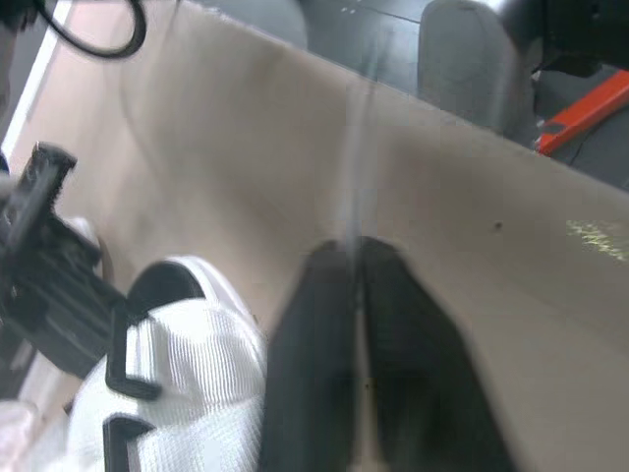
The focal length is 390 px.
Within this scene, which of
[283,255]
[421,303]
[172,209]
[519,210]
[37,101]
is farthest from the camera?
[37,101]

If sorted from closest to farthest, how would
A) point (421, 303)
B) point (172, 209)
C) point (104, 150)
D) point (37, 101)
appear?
point (421, 303) → point (172, 209) → point (104, 150) → point (37, 101)

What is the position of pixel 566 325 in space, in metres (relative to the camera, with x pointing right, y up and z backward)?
(0.066, -0.024, -0.103)

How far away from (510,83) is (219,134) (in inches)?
7.90

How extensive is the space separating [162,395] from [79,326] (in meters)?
0.063

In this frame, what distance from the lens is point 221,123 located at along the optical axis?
230 millimetres

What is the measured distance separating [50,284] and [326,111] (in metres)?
0.140

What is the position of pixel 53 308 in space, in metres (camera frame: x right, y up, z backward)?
(-0.109, -0.030, -0.161)

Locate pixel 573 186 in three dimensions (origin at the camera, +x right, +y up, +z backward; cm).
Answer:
(7.2, 1.4, -10.9)

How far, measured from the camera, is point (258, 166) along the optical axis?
20.0cm

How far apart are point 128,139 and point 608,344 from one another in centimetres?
32.6

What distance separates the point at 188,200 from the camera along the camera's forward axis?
0.236 metres

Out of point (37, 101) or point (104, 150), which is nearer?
point (104, 150)

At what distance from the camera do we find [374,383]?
0.216ft

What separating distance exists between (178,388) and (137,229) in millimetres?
174

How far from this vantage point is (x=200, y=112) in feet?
0.810

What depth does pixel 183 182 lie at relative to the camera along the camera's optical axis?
0.799 feet

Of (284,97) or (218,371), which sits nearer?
(218,371)

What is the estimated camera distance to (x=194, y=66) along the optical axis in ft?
0.876

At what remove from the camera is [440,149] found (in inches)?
5.38

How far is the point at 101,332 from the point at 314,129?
12.6 cm

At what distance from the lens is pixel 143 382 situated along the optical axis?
0.405 feet
